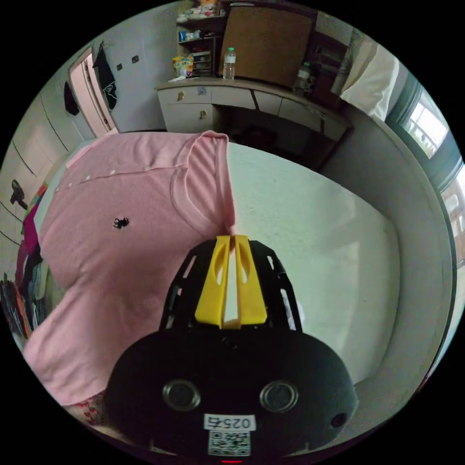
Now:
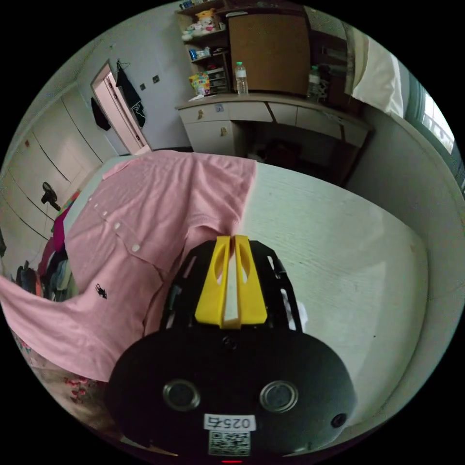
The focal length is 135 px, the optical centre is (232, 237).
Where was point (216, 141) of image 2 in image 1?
[194, 124]
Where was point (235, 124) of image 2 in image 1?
[215, 108]
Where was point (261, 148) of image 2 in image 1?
[237, 133]
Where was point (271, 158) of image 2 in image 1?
[246, 144]
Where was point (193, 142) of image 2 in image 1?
[169, 124]
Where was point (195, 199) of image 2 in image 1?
moved
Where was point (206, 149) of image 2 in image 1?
[182, 132]
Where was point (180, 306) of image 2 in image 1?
on the gripper
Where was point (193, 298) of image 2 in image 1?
on the gripper
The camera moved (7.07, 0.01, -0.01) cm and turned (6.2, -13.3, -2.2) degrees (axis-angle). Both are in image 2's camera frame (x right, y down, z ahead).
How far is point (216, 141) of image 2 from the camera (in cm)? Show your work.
In image 1: (194, 124)
Lens distortion: too large to triangulate
Depth by eye: about 97.7 cm
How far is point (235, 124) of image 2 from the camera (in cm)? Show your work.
In image 1: (215, 108)
Lens distortion: too large to triangulate
Depth by eye: about 83.9 cm
